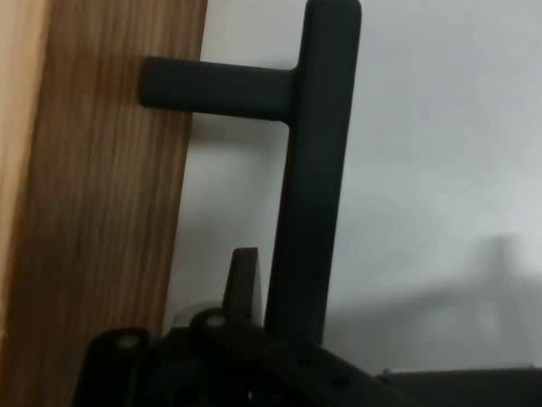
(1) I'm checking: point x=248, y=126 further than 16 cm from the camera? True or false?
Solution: True.
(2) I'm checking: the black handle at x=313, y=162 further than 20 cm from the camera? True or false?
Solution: False.
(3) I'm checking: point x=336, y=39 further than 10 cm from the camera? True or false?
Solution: True.
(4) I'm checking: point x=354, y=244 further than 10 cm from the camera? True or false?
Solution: True.
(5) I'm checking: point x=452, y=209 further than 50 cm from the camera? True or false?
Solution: False.
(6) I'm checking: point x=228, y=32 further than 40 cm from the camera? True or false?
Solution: False.
